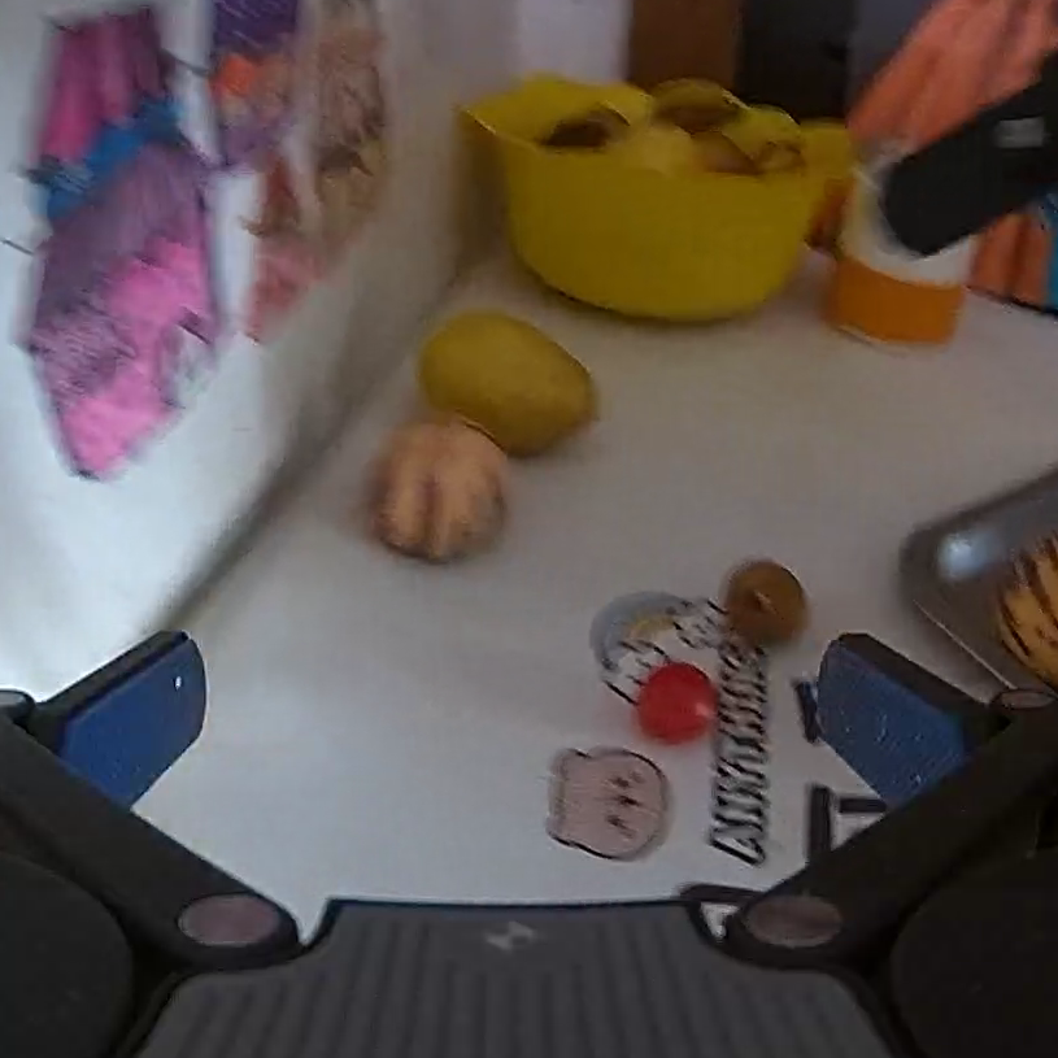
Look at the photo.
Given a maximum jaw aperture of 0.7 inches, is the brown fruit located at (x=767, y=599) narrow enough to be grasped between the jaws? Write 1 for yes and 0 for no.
0
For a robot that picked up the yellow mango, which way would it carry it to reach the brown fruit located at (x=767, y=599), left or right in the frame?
Right
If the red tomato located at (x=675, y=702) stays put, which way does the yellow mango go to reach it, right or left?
Right
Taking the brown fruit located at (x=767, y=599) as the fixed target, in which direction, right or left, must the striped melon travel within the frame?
Right
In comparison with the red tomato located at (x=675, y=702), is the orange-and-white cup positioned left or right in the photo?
Right
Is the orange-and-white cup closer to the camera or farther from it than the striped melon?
Farther
